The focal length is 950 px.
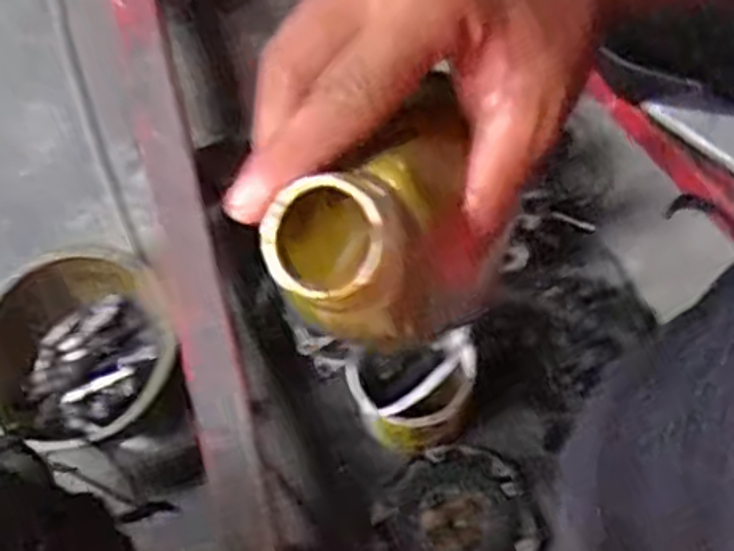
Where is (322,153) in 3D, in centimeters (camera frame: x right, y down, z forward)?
(-1.3, -3.7, 29.4)

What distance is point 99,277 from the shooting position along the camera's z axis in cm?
160.2

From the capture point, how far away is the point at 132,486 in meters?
1.53

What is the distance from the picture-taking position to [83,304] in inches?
63.09

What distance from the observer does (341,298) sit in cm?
28.9

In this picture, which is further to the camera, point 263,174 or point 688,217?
point 688,217

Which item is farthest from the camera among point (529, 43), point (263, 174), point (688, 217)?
point (688, 217)

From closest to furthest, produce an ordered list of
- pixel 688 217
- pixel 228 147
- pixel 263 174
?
pixel 263 174, pixel 688 217, pixel 228 147

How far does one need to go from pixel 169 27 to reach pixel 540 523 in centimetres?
104.4

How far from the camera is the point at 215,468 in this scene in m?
1.39

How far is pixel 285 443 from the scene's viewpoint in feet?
4.74

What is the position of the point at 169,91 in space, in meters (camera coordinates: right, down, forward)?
(-0.342, -0.318, 1.706)

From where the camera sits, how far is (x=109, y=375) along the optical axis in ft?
5.31

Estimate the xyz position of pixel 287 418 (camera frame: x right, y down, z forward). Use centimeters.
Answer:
(-12.2, 22.2, 146.4)

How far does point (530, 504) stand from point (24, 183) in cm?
112.0

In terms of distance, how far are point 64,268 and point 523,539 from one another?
856 millimetres

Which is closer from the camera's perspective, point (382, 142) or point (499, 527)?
point (382, 142)

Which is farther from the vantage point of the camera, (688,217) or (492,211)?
(688,217)

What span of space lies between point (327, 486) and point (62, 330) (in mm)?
527

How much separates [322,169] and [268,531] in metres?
1.16

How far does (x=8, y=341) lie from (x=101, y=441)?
8.99 inches

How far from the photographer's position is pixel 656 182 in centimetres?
157.9

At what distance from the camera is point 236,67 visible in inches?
70.61
